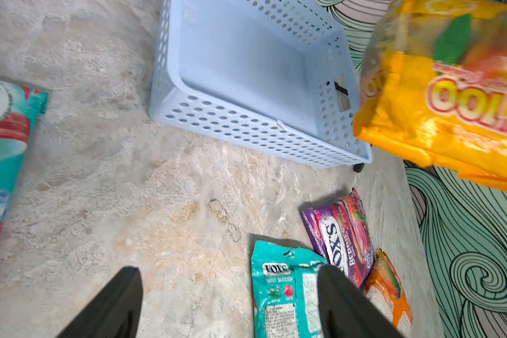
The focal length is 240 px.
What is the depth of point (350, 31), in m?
0.627
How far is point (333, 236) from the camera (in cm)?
36.1
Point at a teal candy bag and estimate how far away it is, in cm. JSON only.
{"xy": [285, 269], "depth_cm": 30.3}
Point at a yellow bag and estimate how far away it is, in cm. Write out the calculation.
Pixel: (447, 111)
Endpoints: (456, 170), (492, 2)
Size in pixels = √((492 - 456)² + (170 - 2)²) = 172 px
True size ≈ 13.5 cm
Depth = focal length × true size / size in pixels = 240 × 13.5 / 172 = 18.8 cm
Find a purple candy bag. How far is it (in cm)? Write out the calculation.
Pixel: (336, 223)
Endpoints: (330, 205), (361, 285)
Size in pixels = √((361 - 330)² + (285 - 205)²) = 86 px
True size ≈ 12.6 cm
Depth = focal length × true size / size in pixels = 240 × 12.6 / 86 = 35.2 cm
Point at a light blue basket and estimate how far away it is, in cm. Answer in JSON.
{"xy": [253, 72], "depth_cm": 38.7}
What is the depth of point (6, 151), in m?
0.164
